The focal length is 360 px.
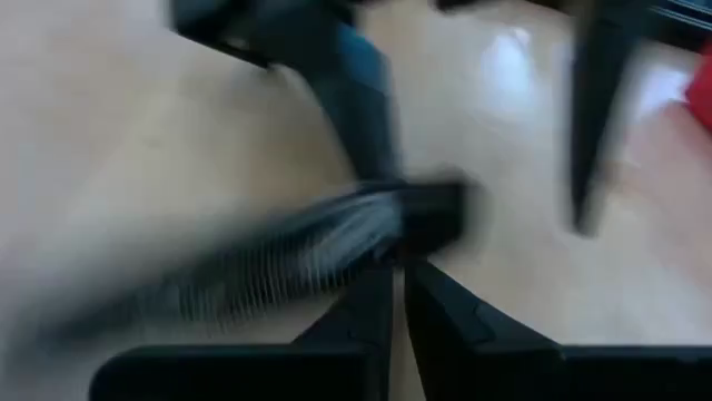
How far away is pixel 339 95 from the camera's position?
0.327 feet

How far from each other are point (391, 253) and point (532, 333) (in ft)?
0.131

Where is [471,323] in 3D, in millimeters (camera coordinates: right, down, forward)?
(20, 22, 65)

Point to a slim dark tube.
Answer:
(278, 251)

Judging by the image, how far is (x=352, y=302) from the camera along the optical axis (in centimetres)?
7.4

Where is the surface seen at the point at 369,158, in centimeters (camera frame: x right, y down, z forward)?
(0.3, -1.2, 9.7)

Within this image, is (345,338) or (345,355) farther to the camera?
(345,338)

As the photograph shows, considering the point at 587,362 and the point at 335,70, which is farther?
the point at 335,70

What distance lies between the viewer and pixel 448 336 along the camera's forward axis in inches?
2.63

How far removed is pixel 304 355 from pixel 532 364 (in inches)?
1.00

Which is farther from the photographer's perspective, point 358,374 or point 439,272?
point 439,272

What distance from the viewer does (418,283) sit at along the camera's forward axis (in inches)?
3.39

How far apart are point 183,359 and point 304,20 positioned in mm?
100

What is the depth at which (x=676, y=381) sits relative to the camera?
0.036 meters

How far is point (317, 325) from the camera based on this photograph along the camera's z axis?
0.065m

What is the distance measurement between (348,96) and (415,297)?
0.186 ft

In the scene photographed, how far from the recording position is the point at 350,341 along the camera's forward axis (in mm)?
60

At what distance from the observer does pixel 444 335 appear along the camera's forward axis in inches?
2.71
